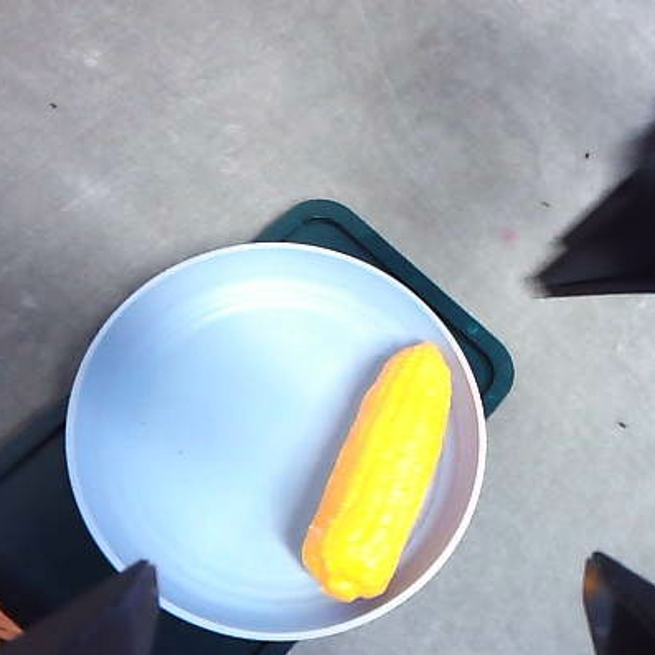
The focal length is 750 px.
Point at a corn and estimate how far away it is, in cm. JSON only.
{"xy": [385, 469], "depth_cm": 34.6}
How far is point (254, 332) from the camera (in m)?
0.407
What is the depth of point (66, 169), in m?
0.423
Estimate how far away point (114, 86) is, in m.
0.448
